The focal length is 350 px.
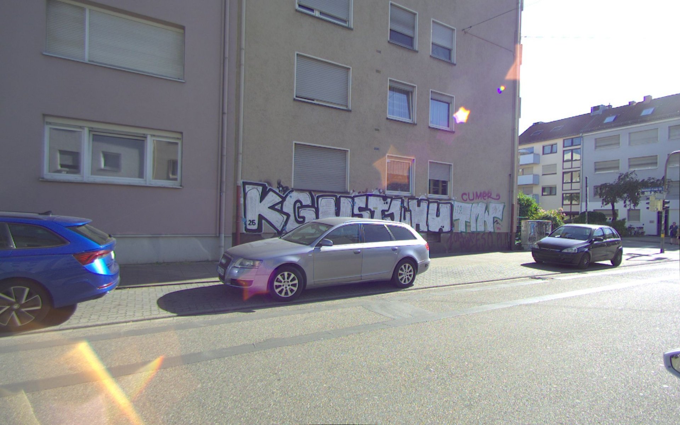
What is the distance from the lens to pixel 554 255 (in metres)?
11.7

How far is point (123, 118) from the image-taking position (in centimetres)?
872

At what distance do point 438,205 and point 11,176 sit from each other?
13120 millimetres

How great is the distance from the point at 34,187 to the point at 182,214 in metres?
3.12

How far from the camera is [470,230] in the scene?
50.4 feet

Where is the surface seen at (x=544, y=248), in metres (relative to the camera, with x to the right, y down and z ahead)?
(6.89, 1.11, 11.92)

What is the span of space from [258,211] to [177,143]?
2.84 m

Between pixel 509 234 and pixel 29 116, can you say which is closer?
pixel 29 116

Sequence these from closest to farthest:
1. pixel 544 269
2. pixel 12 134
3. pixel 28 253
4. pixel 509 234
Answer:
pixel 28 253 → pixel 12 134 → pixel 544 269 → pixel 509 234

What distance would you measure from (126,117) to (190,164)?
1800 mm

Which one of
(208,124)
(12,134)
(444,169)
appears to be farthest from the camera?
(444,169)

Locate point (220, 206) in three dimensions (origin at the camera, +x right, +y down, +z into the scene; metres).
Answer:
(-3.44, -0.23, 9.83)

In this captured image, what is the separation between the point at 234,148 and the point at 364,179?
461 cm

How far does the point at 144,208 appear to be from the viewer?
29.5ft

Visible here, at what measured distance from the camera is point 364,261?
7.22 metres

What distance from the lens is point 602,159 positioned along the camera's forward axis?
42281mm

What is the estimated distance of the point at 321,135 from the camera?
1161cm

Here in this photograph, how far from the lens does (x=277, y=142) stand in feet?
35.5

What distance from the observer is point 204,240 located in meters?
9.78

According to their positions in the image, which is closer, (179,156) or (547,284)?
(547,284)

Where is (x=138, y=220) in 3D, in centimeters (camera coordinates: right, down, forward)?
(-523, 12, 894)

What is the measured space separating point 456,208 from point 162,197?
11.2 m
